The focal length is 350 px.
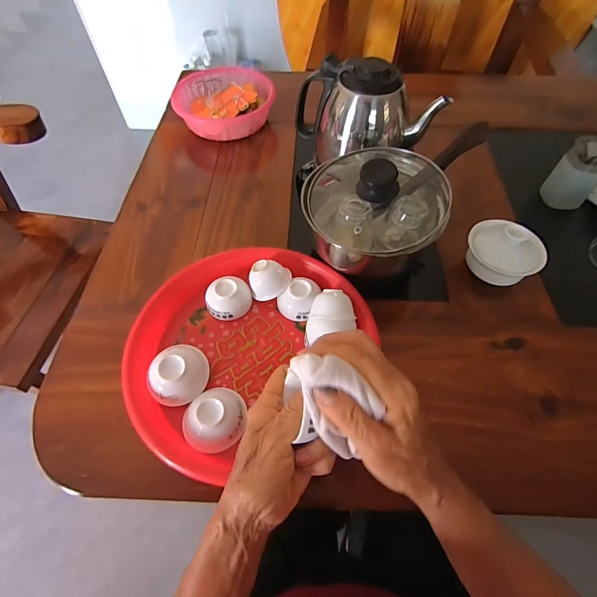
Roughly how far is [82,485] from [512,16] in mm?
1642

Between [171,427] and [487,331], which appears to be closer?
[171,427]

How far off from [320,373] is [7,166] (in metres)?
1.836

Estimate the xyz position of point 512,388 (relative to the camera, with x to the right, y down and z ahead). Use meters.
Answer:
(0.223, 0.094, 0.366)

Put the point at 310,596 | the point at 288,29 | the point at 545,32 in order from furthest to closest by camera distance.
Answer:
the point at 288,29, the point at 545,32, the point at 310,596

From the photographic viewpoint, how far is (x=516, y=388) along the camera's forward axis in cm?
36.6

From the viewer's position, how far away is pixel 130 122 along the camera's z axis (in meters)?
1.825

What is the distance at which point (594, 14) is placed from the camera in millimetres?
1208

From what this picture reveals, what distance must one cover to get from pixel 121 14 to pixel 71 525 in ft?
6.396

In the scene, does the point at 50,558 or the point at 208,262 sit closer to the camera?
the point at 208,262

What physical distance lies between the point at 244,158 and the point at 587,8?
1.472 metres

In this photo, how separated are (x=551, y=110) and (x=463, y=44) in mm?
961

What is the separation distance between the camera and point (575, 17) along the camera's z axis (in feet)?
4.065

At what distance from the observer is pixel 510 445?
340 mm

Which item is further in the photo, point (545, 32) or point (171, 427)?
point (545, 32)

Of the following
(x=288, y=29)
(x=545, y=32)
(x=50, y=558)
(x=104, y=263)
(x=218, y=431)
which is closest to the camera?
(x=218, y=431)

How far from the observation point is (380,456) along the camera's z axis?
8.79 inches

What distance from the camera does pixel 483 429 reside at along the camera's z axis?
0.347 m

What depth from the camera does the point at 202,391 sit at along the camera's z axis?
355mm

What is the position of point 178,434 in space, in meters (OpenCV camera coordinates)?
(-0.115, 0.129, 0.334)

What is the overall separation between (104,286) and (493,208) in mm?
532

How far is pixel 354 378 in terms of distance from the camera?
8.95 inches

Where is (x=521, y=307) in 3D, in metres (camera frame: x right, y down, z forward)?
(0.266, 0.011, 0.419)
